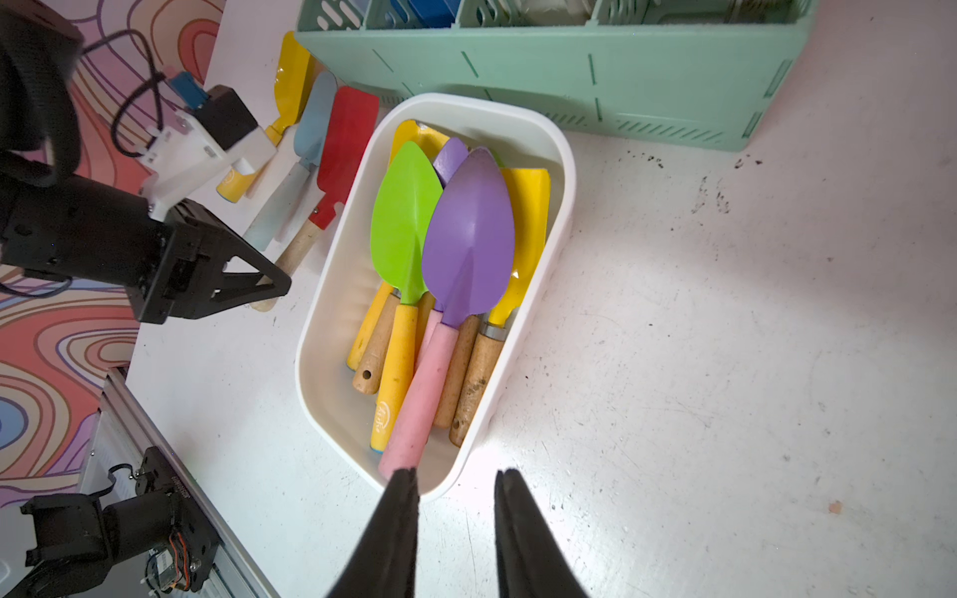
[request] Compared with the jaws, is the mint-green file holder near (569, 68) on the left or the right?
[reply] right
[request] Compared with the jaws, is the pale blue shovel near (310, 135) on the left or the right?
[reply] left
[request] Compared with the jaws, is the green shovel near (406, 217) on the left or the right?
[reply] left
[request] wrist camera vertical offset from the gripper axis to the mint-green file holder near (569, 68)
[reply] 11 centimetres up
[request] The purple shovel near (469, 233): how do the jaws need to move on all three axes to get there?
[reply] 0 centimetres to the right, 2 centimetres up, 16 centimetres forward
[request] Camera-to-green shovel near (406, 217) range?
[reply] 26 centimetres
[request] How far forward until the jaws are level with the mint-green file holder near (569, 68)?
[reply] 16 centimetres
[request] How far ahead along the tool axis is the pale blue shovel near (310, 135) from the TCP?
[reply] 35 centimetres
